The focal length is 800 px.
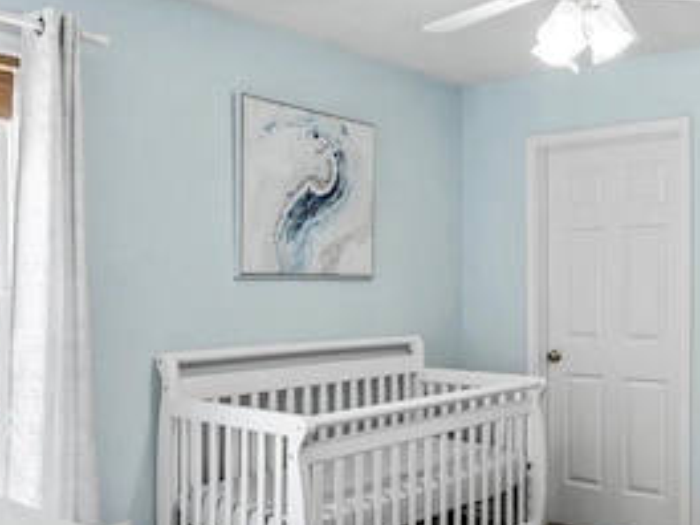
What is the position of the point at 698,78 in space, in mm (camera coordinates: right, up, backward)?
(1532, 818, -3298)

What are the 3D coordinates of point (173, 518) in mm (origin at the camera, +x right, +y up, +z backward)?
(-584, -900, -2990)

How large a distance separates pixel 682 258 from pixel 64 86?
2.47m

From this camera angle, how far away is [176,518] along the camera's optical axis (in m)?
2.99

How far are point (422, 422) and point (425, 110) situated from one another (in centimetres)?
181

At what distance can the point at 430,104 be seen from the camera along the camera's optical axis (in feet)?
13.6

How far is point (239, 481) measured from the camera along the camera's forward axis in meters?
2.82

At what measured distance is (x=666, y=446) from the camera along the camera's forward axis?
11.5 feet

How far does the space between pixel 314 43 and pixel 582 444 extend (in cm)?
228

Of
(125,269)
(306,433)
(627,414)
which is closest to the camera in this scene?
(306,433)

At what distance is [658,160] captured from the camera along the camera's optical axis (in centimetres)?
355

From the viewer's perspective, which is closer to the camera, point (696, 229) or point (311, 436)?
point (311, 436)

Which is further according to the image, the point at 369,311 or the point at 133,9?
the point at 369,311

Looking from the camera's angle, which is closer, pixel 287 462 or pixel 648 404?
pixel 287 462

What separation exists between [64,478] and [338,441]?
0.81 meters

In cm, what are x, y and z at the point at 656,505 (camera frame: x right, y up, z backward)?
(144, -115, -353)

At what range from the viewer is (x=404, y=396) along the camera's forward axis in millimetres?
3815

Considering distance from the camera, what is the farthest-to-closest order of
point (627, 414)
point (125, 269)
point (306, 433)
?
point (627, 414)
point (125, 269)
point (306, 433)

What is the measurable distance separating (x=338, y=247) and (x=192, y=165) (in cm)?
76

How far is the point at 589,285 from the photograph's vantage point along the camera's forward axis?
3.81 metres

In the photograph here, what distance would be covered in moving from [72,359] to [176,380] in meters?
0.43

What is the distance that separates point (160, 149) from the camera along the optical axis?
123 inches

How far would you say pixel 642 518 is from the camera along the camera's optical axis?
11.7ft
